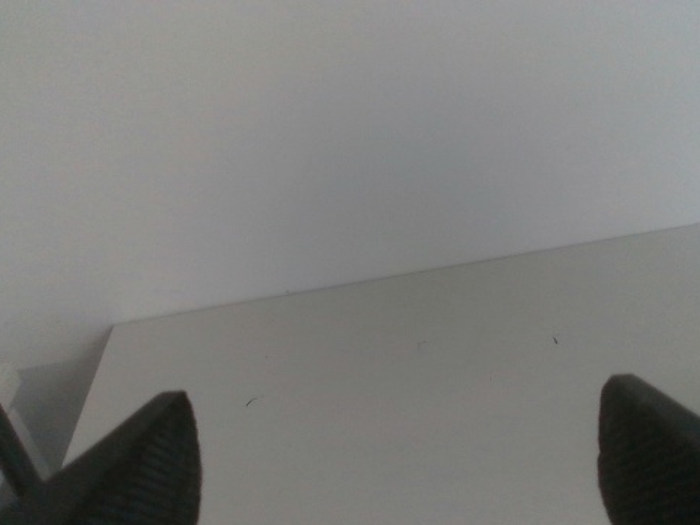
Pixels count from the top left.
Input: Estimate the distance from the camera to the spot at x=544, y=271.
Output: 66.3 centimeters.
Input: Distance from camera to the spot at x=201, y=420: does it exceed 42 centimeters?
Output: Yes.
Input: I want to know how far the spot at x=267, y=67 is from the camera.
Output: 57.5 centimeters.
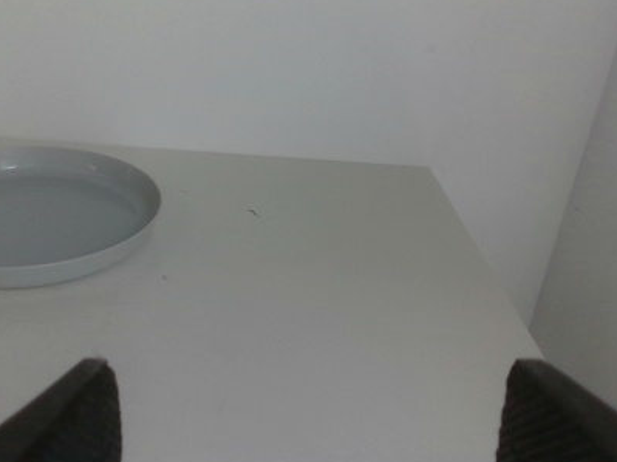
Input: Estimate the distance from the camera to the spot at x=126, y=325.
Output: 40.1 centimeters.
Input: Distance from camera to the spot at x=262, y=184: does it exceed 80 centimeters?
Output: No.
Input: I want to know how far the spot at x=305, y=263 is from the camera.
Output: 49.2 centimeters.
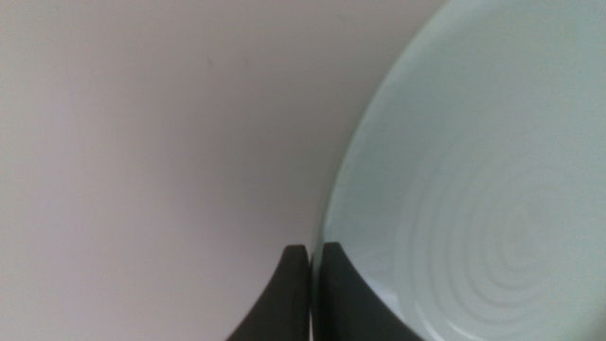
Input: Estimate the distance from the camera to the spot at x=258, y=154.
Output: 16.8 centimeters.
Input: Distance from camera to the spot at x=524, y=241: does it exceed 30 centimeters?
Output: No.
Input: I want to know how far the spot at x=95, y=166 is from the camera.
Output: 17.2 centimeters.
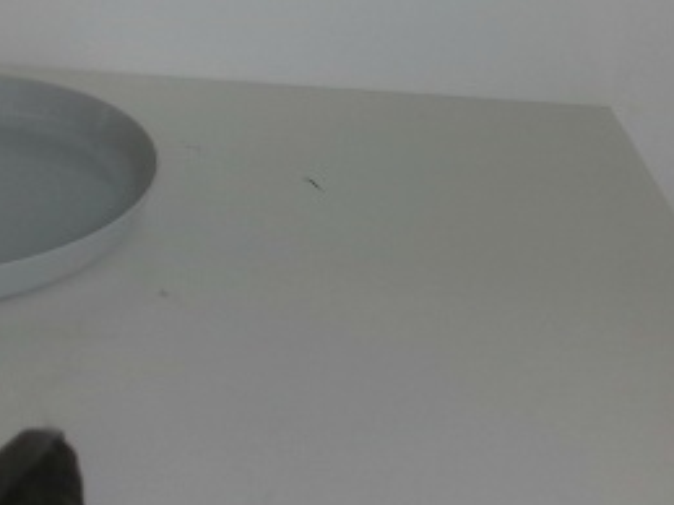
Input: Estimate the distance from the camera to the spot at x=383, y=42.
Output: 64.6 centimeters.
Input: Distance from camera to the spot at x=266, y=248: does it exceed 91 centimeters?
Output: No.
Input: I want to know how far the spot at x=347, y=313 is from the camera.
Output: 45.7 centimeters.
